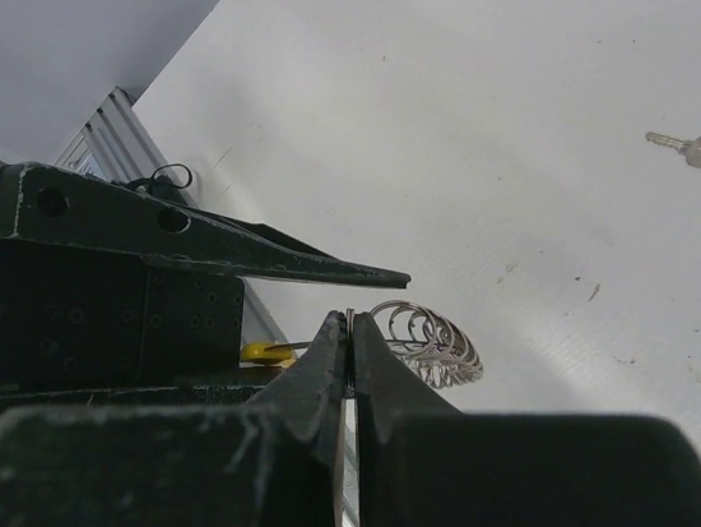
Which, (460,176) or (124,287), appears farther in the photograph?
(460,176)

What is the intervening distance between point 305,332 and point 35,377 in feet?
1.178

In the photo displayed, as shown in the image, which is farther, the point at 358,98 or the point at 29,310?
the point at 358,98

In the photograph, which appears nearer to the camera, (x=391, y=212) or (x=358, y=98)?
(x=391, y=212)

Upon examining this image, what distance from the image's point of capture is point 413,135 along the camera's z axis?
1.600 feet

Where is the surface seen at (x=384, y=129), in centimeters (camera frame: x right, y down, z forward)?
(3.4, -13.7, 50.5)

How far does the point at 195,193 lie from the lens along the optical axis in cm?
60.8

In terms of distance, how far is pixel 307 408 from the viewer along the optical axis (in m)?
0.077

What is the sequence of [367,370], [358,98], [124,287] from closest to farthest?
[367,370], [124,287], [358,98]

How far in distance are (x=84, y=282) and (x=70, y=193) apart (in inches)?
1.18

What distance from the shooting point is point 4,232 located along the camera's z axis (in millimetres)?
127

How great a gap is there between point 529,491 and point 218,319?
17.8cm

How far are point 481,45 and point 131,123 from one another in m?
0.492

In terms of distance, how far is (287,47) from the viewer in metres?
0.595

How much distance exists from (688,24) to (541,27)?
0.117 m

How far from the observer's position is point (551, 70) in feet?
1.439

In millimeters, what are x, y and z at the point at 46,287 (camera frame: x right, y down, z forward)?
(-87, 7, 141)

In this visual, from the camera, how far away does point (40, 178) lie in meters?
0.130

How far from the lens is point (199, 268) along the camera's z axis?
15.3 cm

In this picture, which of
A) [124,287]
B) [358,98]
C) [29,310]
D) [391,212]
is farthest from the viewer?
[358,98]

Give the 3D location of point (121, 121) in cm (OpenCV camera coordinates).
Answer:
(-33.0, -20.4, 71.3)

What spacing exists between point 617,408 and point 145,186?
21.58 inches

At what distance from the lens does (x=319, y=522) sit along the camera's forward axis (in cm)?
6.1
